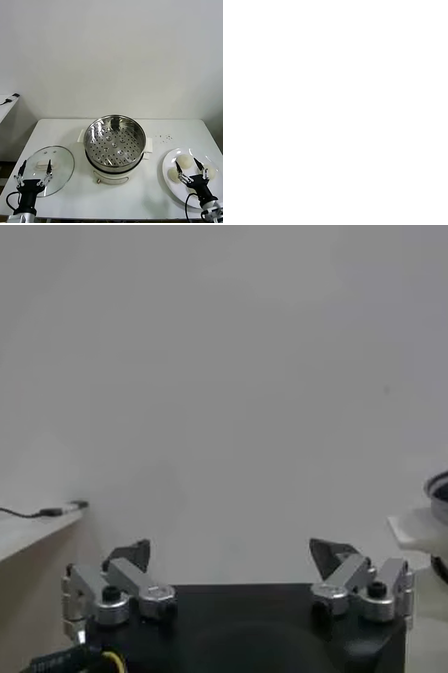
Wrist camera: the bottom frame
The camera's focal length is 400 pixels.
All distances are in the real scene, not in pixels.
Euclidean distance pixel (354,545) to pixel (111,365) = 51.6 centimeters
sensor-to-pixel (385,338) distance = 64.0 centimeters
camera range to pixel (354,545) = 67.1 centimeters
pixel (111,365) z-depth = 69.3 centimeters
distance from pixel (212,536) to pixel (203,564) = 5.3 centimeters
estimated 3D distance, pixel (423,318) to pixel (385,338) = 6.3 centimeters
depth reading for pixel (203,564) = 70.2 centimeters
